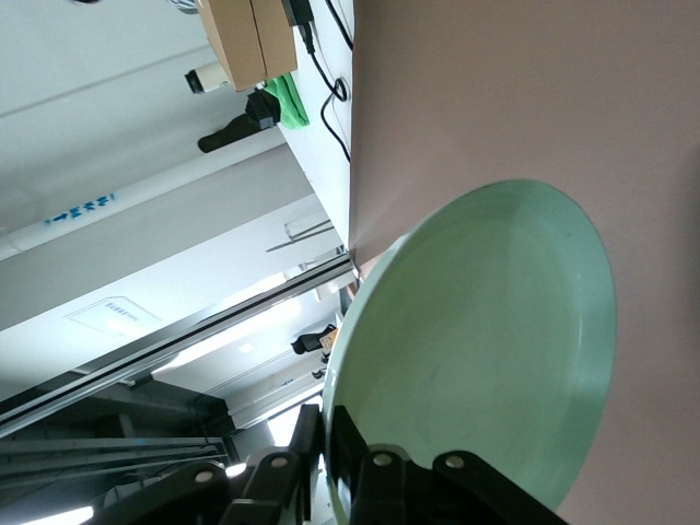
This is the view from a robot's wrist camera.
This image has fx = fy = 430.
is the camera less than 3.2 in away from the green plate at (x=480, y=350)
no
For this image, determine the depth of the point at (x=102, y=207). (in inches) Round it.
about 87 in
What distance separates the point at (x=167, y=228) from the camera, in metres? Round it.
about 2.24 m
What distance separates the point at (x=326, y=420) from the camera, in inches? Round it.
about 6 in
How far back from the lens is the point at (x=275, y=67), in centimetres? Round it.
about 82 cm
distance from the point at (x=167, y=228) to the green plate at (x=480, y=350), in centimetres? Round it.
about 231 cm
